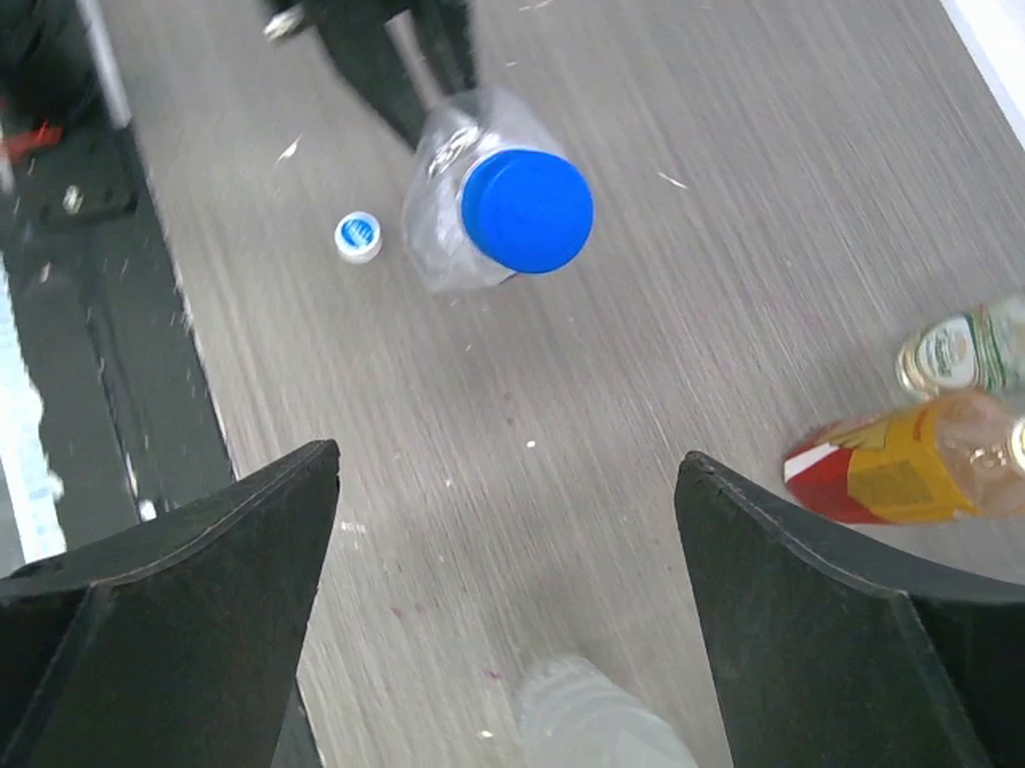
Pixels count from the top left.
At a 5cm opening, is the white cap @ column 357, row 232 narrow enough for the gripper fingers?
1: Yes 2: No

1

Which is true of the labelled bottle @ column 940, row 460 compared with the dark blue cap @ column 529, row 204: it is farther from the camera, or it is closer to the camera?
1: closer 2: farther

2

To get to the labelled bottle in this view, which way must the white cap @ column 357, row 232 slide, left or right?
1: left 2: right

2

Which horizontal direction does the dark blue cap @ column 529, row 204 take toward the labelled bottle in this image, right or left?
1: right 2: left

1

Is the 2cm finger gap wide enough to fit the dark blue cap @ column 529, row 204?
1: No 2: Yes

1

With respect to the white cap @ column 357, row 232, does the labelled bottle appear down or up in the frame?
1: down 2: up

1

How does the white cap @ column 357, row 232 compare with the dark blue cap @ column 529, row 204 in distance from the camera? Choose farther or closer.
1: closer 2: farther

2

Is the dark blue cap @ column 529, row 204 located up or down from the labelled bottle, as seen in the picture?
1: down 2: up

2

